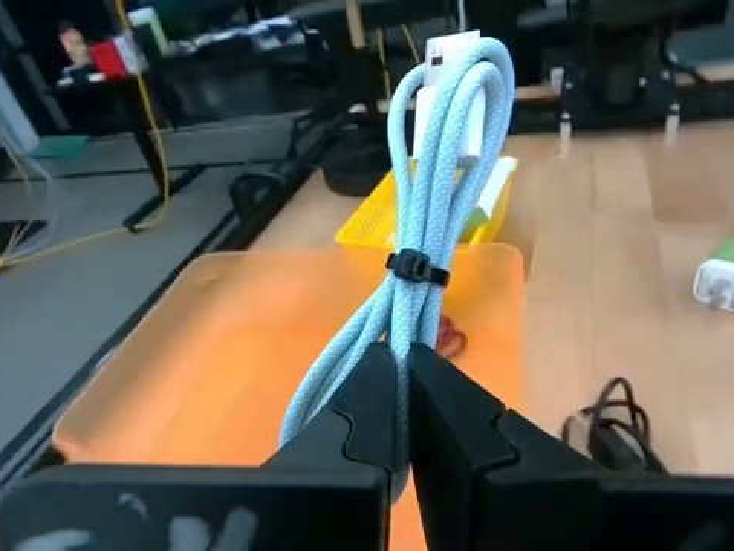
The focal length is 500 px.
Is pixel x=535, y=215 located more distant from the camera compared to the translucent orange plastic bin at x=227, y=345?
yes
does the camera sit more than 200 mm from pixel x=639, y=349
yes
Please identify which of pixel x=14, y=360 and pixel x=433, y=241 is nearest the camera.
That would be pixel x=433, y=241.
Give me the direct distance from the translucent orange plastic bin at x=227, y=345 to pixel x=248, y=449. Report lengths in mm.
Close to 112 mm.
